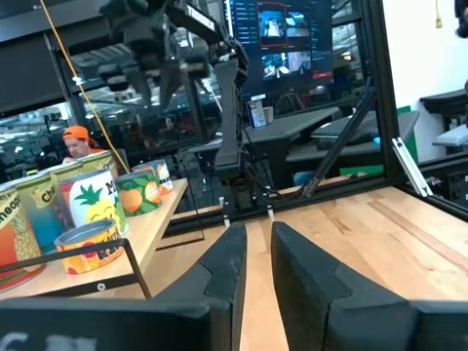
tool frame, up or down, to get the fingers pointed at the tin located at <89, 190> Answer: down
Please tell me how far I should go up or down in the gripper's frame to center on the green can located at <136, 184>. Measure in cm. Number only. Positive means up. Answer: -11.4
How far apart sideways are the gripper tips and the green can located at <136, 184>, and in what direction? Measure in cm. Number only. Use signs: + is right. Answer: -14.6
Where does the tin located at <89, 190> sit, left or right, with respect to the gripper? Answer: left
